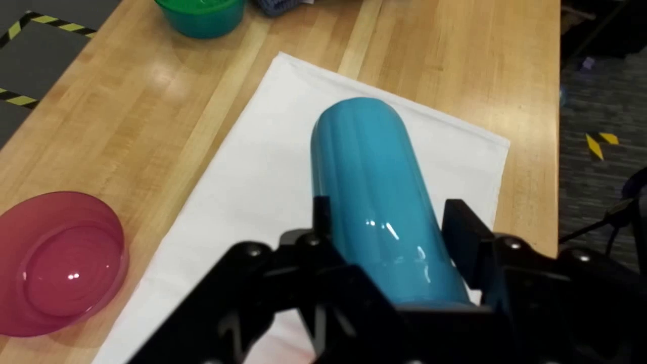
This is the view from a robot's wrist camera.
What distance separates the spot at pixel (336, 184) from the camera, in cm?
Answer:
16.4 cm
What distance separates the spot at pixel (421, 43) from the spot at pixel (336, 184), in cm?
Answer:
43.0 cm
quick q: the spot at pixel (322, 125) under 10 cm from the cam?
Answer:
no
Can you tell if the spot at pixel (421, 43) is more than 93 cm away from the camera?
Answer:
no
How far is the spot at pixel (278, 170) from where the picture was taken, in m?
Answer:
0.417 m
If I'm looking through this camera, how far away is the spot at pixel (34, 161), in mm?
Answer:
413 mm
